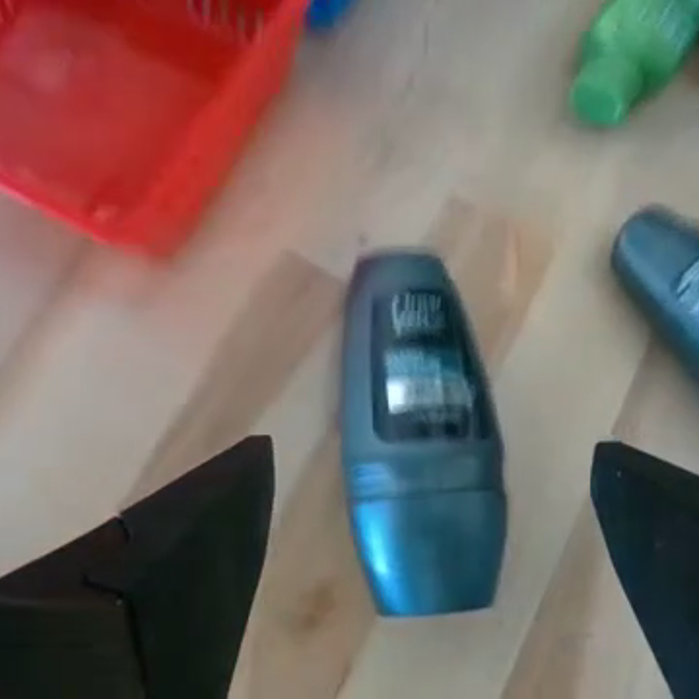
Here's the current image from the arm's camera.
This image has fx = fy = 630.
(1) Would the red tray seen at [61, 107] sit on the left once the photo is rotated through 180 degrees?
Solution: No
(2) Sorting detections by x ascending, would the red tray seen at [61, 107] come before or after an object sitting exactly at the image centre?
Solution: Before
